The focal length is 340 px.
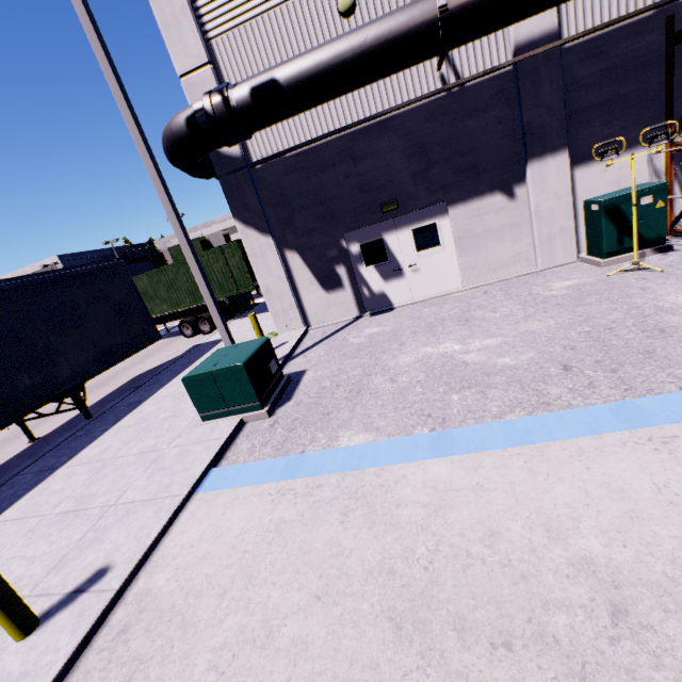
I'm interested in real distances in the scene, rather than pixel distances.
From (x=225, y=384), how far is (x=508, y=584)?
5063mm

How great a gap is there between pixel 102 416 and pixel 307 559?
815 centimetres

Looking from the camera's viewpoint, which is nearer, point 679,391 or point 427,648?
point 427,648

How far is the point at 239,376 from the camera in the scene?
6094 millimetres

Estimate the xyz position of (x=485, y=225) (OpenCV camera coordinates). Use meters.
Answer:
(4.00, -3.20, 9.44)

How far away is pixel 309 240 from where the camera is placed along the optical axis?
10.3m

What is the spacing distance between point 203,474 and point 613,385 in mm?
5666

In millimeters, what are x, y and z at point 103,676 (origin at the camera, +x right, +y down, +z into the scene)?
(-1953, 2760, 2809)

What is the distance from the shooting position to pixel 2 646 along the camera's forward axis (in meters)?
3.25

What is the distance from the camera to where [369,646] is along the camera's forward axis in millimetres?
2439

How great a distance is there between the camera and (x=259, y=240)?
10258mm

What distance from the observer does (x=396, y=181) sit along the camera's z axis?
9352 mm

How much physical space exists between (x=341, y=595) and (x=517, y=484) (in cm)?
191

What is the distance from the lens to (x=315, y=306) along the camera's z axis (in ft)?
36.0

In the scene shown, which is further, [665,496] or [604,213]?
[604,213]

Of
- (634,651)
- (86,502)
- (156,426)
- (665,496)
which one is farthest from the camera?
(156,426)

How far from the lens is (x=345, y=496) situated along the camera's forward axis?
385 cm

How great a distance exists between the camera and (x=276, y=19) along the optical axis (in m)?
8.43

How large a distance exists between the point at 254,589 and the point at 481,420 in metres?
3.17

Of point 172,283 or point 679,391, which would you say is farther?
point 172,283

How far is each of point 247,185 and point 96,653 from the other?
9.86m

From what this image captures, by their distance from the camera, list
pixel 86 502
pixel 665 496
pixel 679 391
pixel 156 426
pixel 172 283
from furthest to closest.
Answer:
pixel 172 283 → pixel 156 426 → pixel 86 502 → pixel 679 391 → pixel 665 496

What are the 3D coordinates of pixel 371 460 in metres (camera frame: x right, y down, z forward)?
(0.38, 1.50, 4.26)
